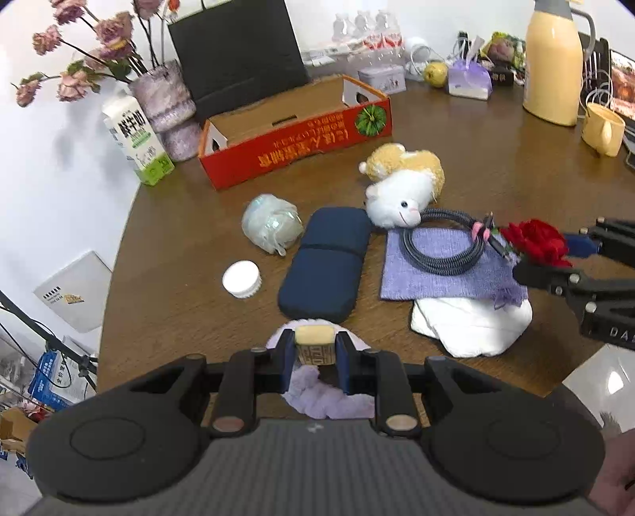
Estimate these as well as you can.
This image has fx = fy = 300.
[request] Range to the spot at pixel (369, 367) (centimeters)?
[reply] 9.9
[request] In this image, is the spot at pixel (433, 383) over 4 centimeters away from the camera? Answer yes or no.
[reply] Yes.
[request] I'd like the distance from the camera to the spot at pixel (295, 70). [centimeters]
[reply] 56.5
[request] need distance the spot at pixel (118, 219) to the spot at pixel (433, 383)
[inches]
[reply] 38.7
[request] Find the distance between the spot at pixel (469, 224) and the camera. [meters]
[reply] 0.287
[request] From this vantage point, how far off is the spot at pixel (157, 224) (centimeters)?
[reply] 47.2
